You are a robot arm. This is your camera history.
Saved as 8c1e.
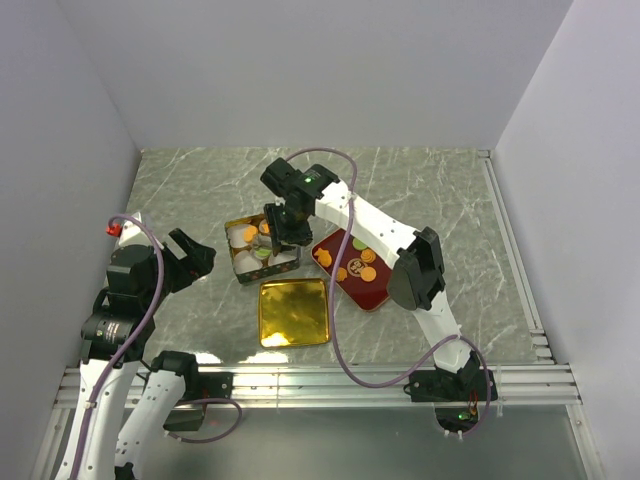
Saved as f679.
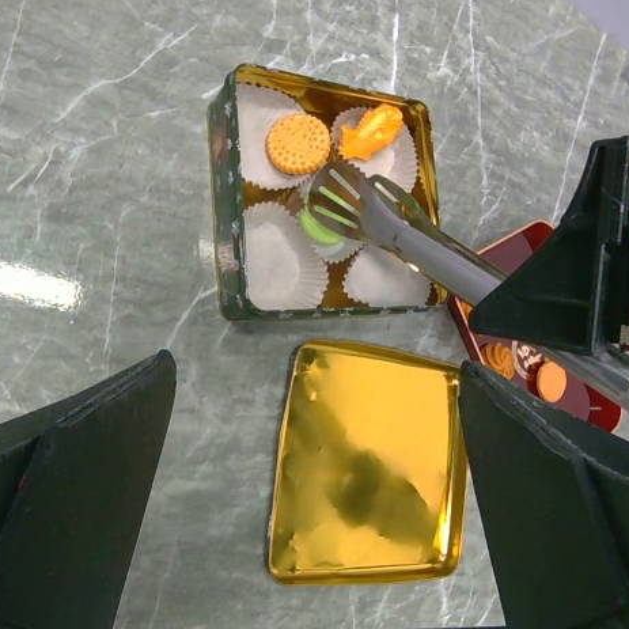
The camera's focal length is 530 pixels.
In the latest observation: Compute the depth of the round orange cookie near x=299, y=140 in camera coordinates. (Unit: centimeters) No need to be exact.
40 cm
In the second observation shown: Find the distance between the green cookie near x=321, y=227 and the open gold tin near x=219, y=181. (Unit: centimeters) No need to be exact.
8 cm
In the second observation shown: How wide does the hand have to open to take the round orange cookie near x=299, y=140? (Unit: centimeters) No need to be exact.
5 cm
